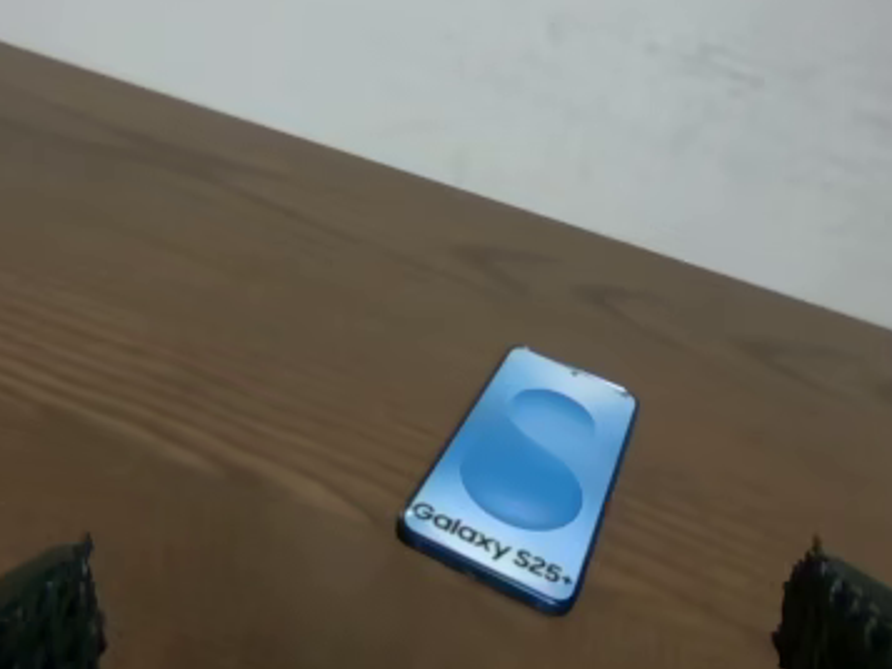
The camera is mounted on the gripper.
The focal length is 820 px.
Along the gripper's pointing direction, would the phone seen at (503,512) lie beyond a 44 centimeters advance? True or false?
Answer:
False
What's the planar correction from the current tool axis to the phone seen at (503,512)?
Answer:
Right 2.2 centimeters and down 14.9 centimeters
